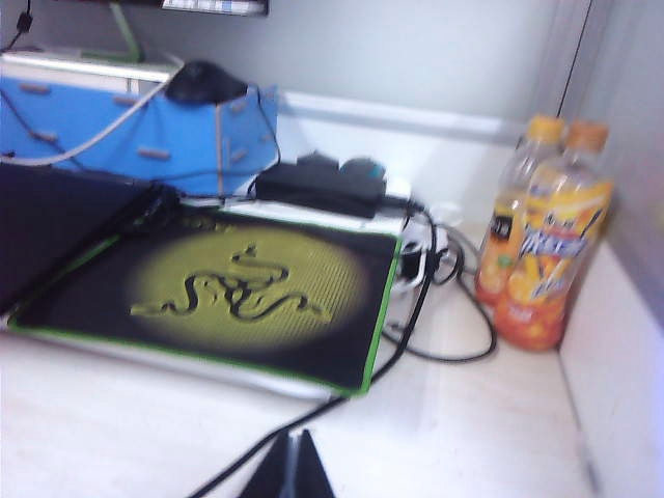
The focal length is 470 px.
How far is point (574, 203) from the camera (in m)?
0.391
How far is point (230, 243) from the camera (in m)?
0.485
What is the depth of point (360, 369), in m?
0.340
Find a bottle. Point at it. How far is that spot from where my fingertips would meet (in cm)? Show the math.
Where the fingertips would meet: at (293, 431), depth ≈ 9.6 cm
Bottle: at (568, 197), depth ≈ 39.3 cm
Ahead = object depth - fingertip depth = 39.3 - 9.6 = 29.7 cm
Right of the fingertips ≈ 19.9 cm
Down from the fingertips ≈ -7.8 cm
Total distance = √(ahead² + right² + down²) = √(29.7² + 19.9² + (-7.8)²) = 36.6 cm
